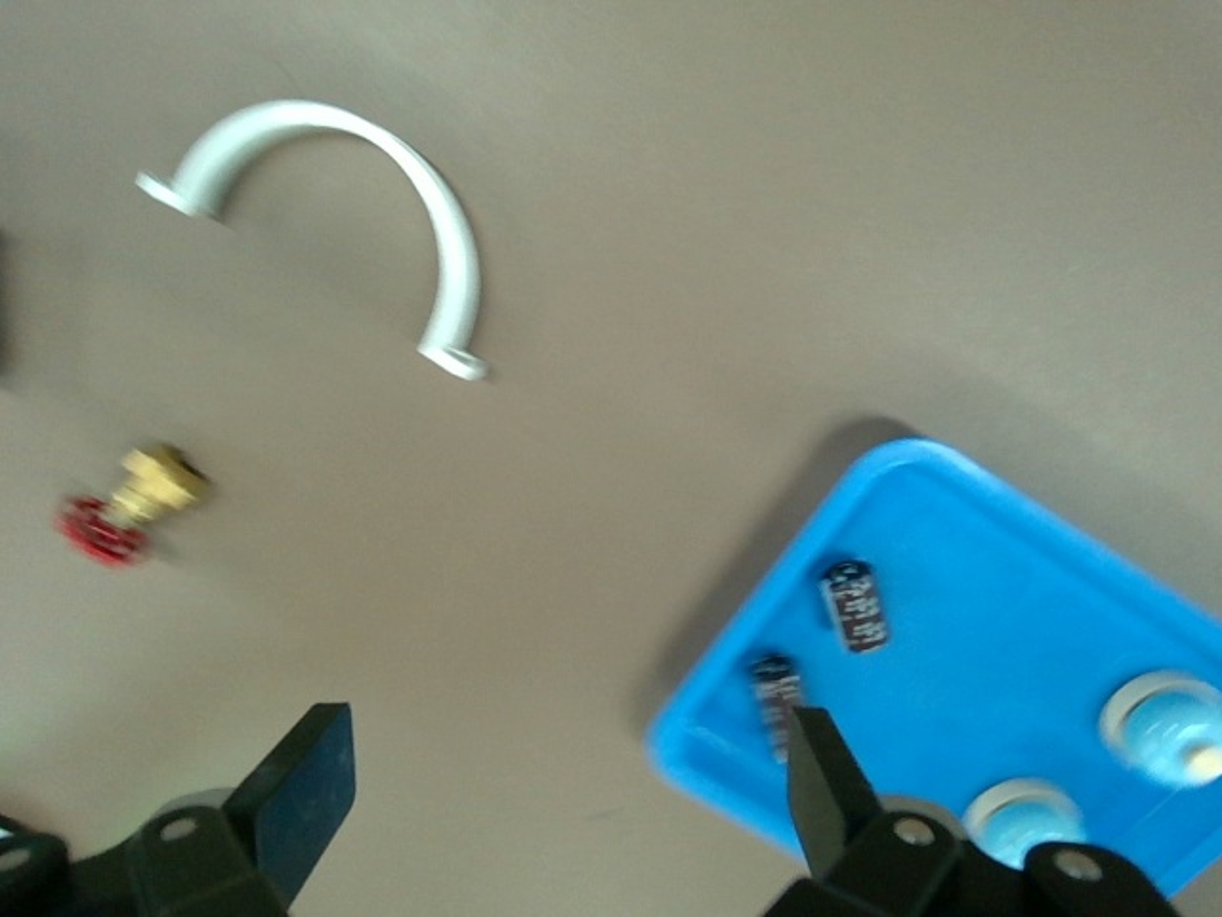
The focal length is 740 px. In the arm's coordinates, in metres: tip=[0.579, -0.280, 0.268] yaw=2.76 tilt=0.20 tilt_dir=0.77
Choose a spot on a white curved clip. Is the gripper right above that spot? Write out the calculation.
White curved clip: pixel (239, 138)
Spot straight below the gripper: (636, 447)
Gap right in the image: about -0.201 m
Gap up in the image: about 0.171 m
Image right, in the arm's axes = (cos(yaw), sin(yaw)) = (cos(2.76), sin(2.76)) = (-0.928, 0.372)
Image up, in the arm's axes = (-sin(yaw), cos(yaw)) = (-0.372, -0.928)
Move = gap right * image right + gap up * image up = -0.201 * (-0.928, 0.372) + 0.171 * (-0.372, -0.928) = (0.123, -0.233) m
Target = tip + move = (0.579, -0.280) + (0.123, -0.233) = (0.702, -0.513) m
Length of the move = sqrt(0.123^2 + (-0.233)^2) = 0.263 m
Lined up (within 0.02 m)? 0.263 >= 0.02, so no
